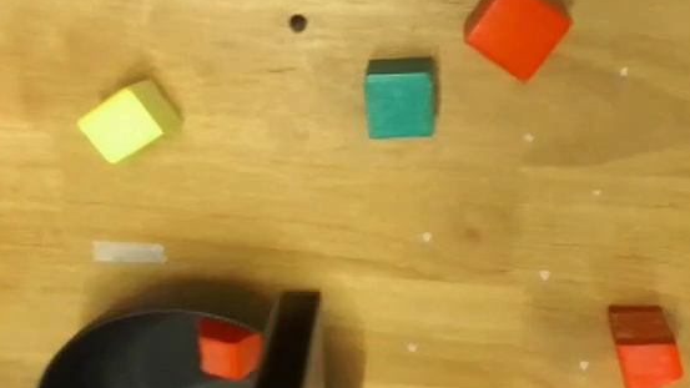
If the teal block at 401,87 and the yellow five-sided block at 135,119 traded places, would the teal block at 401,87 end up to the left or right of the yellow five-sided block at 135,119?

Left

From the camera's view, which of right or left makes the statement 'the teal block at 401,87 lies to the ___ of the yellow five-sided block at 135,119' true?

Right

